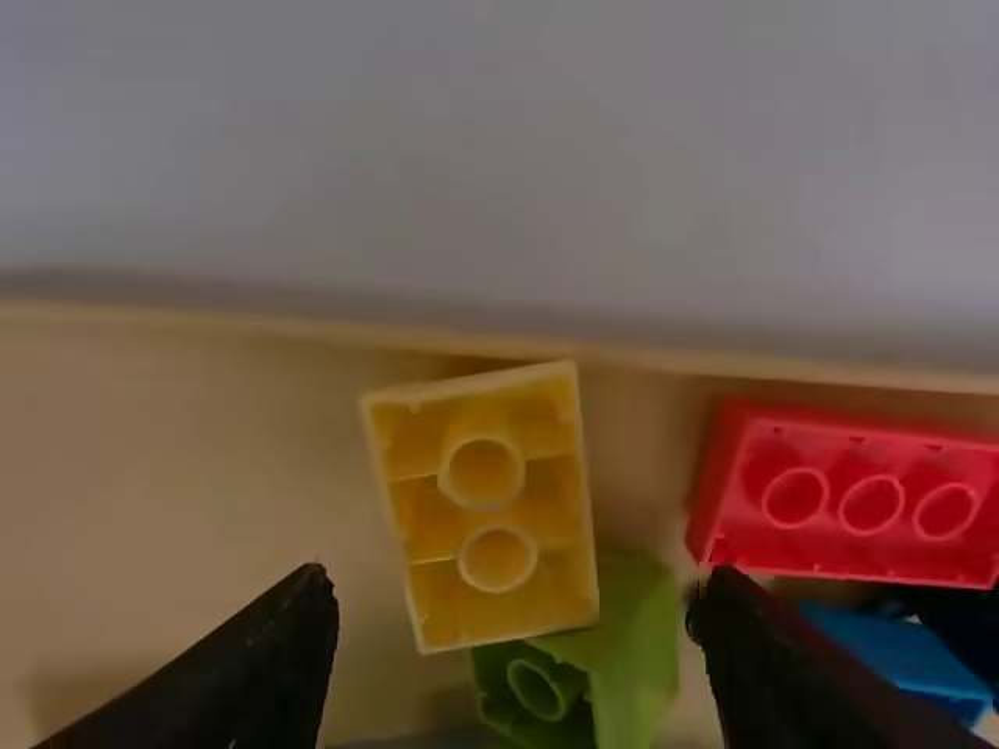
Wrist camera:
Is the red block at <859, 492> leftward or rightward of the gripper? right
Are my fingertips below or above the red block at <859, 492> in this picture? below
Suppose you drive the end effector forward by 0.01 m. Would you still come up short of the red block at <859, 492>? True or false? true
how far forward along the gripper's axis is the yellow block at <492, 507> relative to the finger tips 0.3 in
